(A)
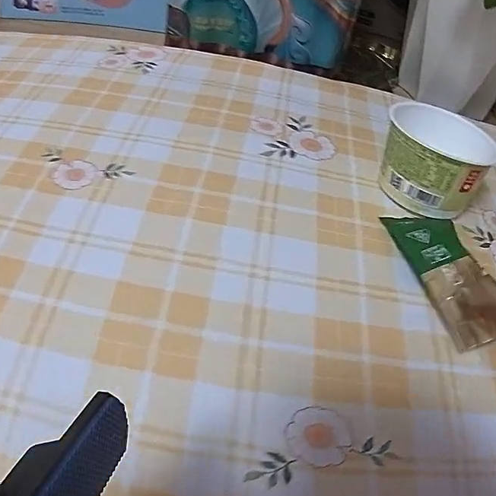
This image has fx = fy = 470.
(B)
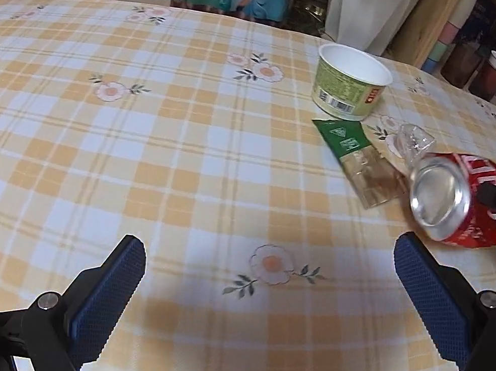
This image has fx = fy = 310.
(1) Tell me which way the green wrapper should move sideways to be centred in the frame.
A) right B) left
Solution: B) left
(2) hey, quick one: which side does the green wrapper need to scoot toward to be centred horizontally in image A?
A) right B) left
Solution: B) left
